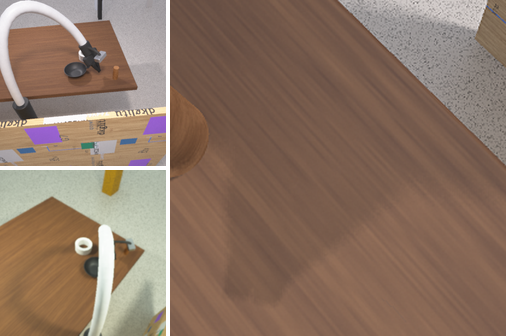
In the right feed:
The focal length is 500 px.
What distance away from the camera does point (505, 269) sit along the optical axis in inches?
6.82

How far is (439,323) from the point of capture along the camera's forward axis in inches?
6.76

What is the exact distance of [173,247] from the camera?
0.614ft

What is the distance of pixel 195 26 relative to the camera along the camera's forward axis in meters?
0.205

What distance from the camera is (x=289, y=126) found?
0.631ft

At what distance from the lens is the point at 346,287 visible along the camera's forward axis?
177mm

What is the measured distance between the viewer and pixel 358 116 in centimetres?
19.0
